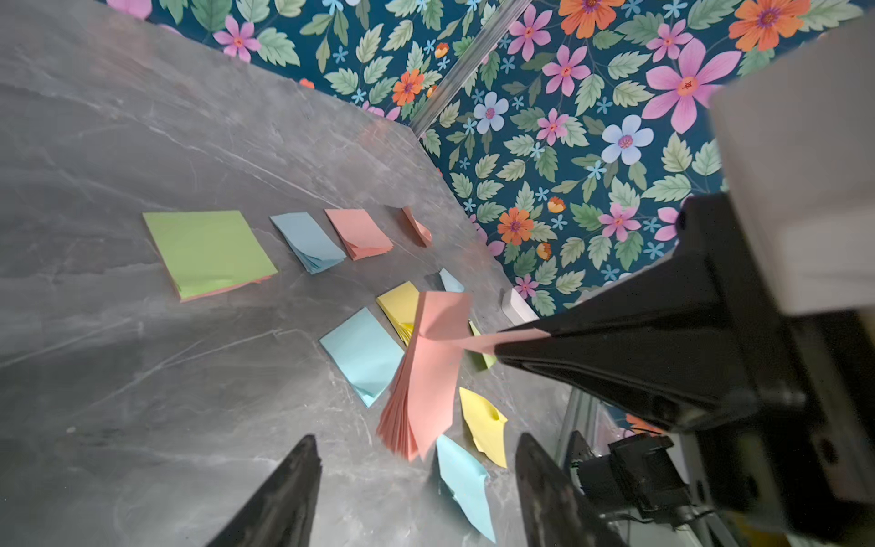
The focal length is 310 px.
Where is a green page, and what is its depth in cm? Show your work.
Position in the image: (211, 251)
Opposite edges: (165, 263), (248, 225)
Span in the image = √((248 - 165)² + (263 - 225)²) = 91 px
Real span ≈ 7.7 cm
Distance from the camera = focal length · real span / span in the image = 310 · 7.7 / 91 = 26.2 cm
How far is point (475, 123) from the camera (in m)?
0.78
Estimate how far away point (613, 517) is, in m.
0.40
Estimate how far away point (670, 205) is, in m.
0.61
